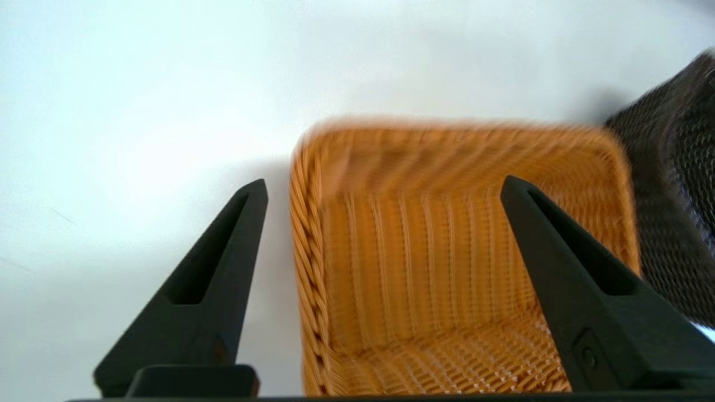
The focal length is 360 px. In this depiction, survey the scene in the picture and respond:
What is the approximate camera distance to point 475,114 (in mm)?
350

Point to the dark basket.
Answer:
(676, 223)

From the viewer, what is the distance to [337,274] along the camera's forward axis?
0.889 ft

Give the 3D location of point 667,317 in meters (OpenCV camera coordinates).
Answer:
(0.061, 0.022, 0.071)

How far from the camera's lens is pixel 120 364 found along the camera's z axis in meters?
0.062

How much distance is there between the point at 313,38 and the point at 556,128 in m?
0.199

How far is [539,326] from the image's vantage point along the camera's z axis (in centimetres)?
30.7

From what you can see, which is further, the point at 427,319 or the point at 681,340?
the point at 427,319

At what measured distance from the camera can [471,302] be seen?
1.024 feet

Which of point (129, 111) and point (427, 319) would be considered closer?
point (129, 111)

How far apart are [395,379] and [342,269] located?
0.279 ft

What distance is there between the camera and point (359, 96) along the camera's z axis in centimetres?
30.1

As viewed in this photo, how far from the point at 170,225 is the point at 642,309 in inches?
9.66

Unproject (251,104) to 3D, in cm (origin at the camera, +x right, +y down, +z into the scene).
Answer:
(-8.2, -7.5, 26.4)

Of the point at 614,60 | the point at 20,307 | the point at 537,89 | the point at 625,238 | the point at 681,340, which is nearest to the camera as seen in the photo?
the point at 681,340

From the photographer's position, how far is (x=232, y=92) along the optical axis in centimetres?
25.8

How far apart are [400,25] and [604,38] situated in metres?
0.303

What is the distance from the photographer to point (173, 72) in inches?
9.54

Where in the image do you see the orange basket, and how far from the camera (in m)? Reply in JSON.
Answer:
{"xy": [447, 251], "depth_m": 0.308}
